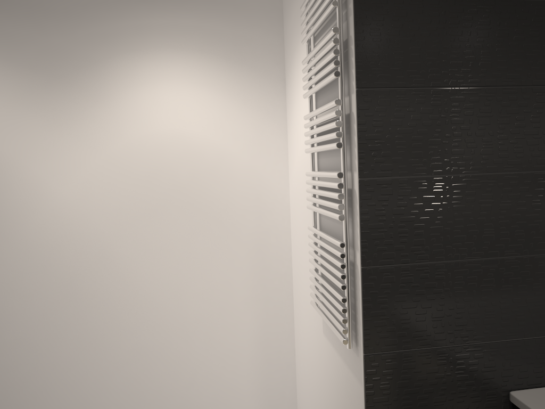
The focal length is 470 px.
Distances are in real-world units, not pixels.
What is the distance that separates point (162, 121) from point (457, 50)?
5.16ft

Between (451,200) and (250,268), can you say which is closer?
(451,200)

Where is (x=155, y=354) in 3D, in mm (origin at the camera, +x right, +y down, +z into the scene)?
(-640, 908, 2583)

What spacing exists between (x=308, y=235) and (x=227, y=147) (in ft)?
2.77

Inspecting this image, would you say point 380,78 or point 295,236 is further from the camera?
point 295,236

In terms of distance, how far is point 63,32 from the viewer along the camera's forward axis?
8.03ft

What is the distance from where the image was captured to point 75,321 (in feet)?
8.25

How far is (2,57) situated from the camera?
7.90 feet

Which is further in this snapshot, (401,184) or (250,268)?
(250,268)

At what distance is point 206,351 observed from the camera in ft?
8.61

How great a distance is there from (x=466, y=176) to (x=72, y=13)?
6.87 feet

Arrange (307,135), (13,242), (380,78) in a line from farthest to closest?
(13,242) > (307,135) > (380,78)

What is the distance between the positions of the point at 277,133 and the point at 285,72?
0.34m

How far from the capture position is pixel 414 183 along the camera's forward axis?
4.93 feet

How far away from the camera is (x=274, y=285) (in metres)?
2.67

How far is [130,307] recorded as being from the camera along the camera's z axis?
2554 mm

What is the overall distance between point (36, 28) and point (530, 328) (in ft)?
8.50

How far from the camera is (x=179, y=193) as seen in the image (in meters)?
2.57

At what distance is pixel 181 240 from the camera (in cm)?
258

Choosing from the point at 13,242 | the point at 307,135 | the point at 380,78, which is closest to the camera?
the point at 380,78

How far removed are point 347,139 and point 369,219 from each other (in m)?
0.28

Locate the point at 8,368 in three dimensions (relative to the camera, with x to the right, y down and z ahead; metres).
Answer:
(-1.38, 0.94, 2.47)

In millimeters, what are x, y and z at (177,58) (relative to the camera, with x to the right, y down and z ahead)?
(-511, -699, 2536)
